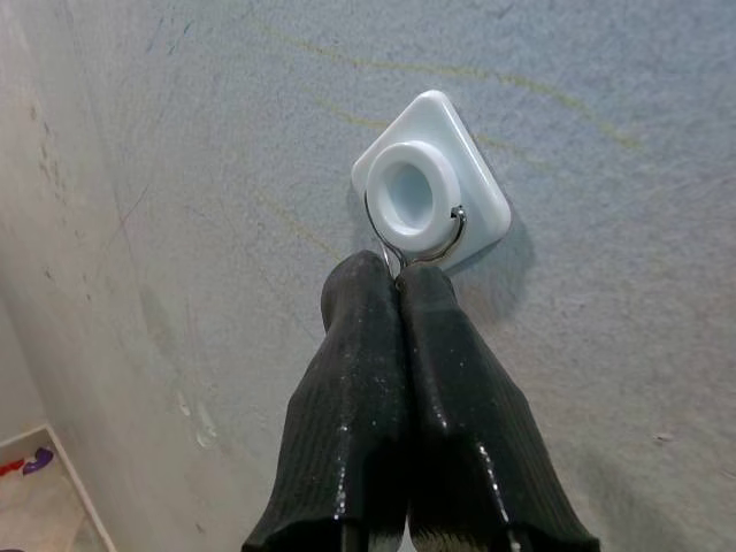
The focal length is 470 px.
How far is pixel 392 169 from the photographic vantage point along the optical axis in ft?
0.409

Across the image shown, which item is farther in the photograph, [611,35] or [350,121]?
[350,121]

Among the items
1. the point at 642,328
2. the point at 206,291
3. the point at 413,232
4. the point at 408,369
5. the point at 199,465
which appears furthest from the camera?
the point at 199,465

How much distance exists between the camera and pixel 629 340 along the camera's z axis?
0.327 ft

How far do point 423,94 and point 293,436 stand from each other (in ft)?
0.291

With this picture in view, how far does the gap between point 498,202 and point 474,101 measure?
0.97 inches

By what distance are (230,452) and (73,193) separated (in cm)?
28.1

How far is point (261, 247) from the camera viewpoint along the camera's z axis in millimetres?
200

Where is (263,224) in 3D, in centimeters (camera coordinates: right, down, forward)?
(-4.4, -1.9, 19.4)

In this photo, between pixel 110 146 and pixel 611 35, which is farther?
pixel 110 146

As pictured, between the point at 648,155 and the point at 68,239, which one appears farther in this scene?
the point at 68,239

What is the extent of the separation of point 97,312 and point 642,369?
51.9 cm

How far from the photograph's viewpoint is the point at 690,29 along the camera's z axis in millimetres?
77

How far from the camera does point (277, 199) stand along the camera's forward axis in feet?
0.594

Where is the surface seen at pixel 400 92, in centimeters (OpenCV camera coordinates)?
(0.8, -4.8, 12.3)

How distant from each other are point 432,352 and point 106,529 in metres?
1.200

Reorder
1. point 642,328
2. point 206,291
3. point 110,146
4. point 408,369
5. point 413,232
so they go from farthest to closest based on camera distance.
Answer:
point 110,146 > point 206,291 > point 413,232 > point 642,328 > point 408,369

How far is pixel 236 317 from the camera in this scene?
240 mm

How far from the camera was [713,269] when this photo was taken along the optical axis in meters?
0.084

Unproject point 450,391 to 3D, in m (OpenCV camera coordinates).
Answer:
(0.011, 0.016, 0.061)

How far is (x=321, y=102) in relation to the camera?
14.7 centimetres

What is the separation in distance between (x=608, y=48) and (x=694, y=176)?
2.8 centimetres

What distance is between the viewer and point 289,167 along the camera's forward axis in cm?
17.0
